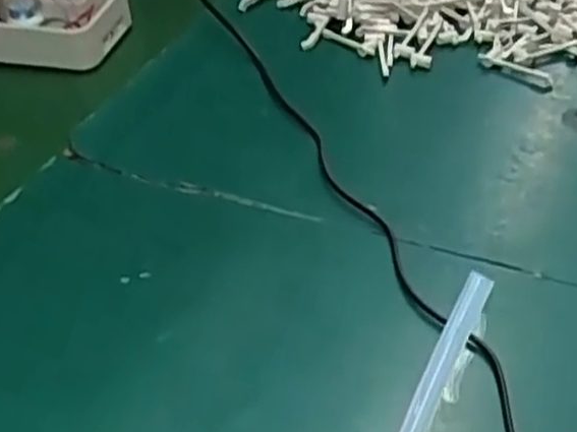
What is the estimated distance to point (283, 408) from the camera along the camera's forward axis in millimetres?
448

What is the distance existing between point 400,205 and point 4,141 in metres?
0.32

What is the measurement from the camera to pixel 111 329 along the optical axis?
1.617 ft

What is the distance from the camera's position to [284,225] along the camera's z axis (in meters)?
0.56

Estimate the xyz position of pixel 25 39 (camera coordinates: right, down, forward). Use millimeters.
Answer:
(-226, -154, 731)

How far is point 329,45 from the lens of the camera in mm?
729

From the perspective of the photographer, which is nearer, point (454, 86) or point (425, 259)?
point (425, 259)

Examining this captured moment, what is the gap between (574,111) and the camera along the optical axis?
63.3cm

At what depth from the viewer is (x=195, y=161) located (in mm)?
606

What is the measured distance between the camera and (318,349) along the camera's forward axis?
0.48 m

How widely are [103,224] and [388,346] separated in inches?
8.47

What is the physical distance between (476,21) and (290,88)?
0.19m

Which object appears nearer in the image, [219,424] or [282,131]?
[219,424]

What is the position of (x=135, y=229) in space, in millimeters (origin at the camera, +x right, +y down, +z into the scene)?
(-101, 9, 558)

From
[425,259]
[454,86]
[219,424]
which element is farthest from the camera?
[454,86]

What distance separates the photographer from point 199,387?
0.46 metres

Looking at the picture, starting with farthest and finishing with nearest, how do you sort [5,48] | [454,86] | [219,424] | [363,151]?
[5,48], [454,86], [363,151], [219,424]

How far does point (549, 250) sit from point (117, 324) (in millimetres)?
273

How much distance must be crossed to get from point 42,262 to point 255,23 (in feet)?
1.07

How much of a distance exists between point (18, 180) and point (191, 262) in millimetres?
167

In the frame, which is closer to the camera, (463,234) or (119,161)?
(463,234)

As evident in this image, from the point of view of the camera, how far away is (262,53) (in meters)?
0.72

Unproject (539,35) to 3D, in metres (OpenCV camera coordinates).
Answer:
(0.225, -0.163, 0.708)
